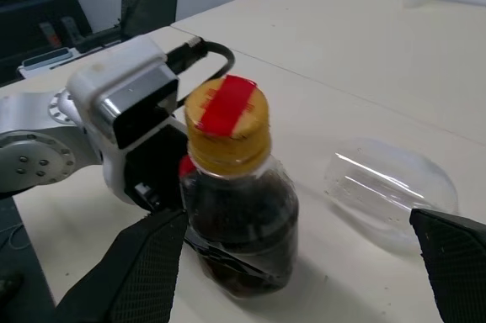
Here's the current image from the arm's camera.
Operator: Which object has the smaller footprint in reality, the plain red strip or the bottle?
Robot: The plain red strip.
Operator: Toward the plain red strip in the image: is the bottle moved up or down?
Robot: Up.
